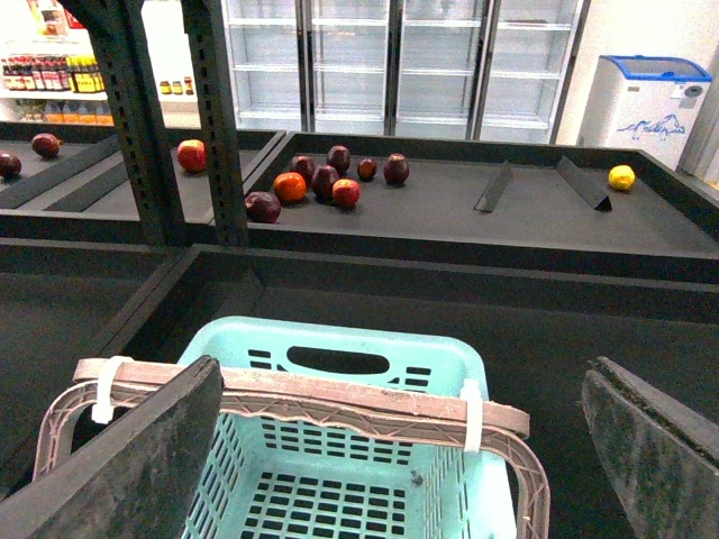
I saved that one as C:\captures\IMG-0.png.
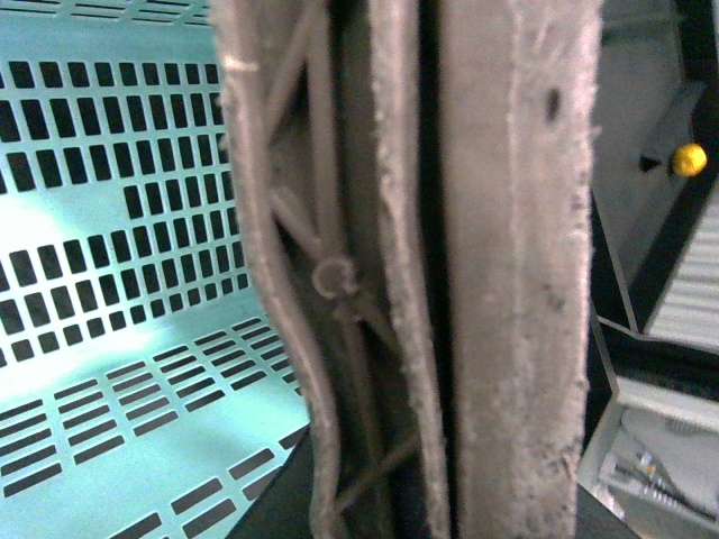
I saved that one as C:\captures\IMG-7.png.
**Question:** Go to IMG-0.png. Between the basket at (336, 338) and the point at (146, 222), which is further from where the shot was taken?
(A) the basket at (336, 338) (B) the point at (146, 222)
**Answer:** (B)

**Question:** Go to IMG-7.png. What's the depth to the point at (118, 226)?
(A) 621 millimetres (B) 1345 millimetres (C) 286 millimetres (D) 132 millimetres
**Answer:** (C)

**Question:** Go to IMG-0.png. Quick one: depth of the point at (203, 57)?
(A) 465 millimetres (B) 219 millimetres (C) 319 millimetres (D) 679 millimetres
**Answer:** (D)

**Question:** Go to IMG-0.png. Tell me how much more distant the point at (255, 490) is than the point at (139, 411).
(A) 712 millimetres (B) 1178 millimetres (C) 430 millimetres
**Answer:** (C)

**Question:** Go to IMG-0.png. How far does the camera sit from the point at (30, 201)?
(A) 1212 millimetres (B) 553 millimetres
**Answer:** (A)

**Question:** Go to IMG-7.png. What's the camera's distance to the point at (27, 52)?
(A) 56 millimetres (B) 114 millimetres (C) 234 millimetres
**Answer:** (C)

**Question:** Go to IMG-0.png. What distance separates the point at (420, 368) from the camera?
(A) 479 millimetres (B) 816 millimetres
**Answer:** (A)

